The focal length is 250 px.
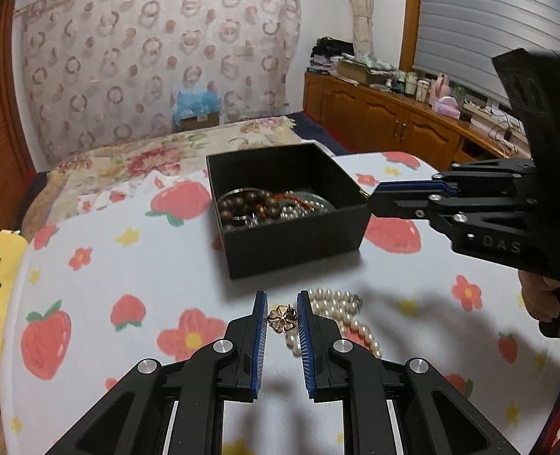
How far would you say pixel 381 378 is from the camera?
2.53 inches

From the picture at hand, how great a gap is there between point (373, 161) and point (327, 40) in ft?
6.39

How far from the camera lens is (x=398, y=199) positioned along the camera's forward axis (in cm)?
14.7

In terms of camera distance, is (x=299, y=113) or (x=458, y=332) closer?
(x=458, y=332)

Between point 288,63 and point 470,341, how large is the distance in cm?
226.3

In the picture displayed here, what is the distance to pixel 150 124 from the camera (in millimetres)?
1684

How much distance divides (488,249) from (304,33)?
7.716 feet

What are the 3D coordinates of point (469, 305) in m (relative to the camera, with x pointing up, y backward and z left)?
(-0.076, -0.184, -0.189)

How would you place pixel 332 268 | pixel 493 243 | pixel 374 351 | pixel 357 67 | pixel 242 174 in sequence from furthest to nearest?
pixel 357 67 > pixel 242 174 > pixel 332 268 > pixel 374 351 > pixel 493 243

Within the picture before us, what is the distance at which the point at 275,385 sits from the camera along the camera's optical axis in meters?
0.14

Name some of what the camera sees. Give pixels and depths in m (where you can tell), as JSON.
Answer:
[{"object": "pearl necklace", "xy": [348, 318]}, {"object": "flower earring", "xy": [282, 318]}, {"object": "worktop", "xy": [122, 269], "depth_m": 0.204}, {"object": "bed", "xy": [154, 152], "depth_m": 1.044}, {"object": "open box", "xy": [291, 209], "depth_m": 0.260}]

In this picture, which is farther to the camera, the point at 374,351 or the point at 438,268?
the point at 438,268

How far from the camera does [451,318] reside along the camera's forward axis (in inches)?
6.96

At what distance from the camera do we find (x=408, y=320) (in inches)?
7.02

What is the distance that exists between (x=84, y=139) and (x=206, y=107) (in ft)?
3.46

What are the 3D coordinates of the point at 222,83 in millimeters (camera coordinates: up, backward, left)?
(1181, -1745, 471)

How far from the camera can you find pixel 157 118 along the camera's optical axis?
5.530ft

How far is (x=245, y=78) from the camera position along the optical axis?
70.23 inches
